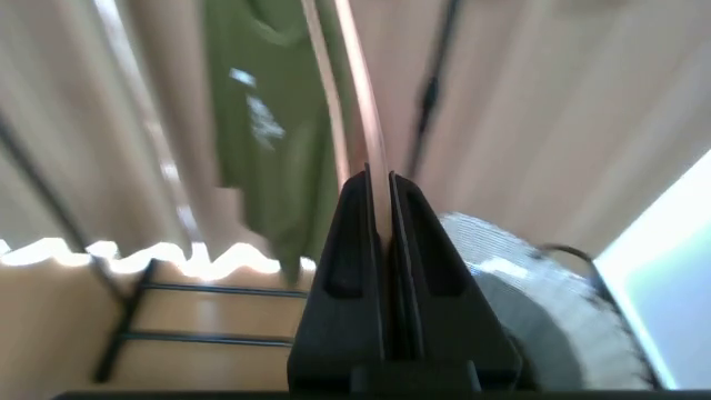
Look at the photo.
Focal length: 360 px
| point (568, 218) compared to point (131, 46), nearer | point (131, 46) |
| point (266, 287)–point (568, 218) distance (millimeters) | 910 |
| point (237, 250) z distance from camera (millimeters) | 1136 |
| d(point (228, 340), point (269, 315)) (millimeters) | 124 |
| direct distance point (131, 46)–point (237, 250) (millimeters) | 654 |
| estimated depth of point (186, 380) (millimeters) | 910 |
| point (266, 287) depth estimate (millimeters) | 1066 |
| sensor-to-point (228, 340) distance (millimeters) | 971 |
